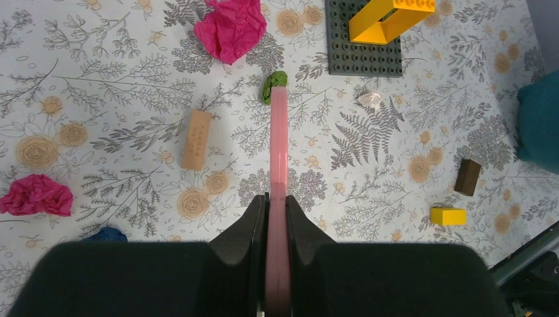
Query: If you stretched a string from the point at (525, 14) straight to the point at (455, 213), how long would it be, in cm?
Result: Roughly 43.4 centimeters
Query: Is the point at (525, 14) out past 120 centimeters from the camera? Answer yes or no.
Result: No
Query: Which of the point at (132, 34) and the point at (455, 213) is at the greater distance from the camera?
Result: The point at (455, 213)
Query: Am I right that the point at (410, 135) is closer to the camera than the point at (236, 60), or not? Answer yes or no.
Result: No
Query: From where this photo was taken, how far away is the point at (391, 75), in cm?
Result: Roughly 45.1 centimeters
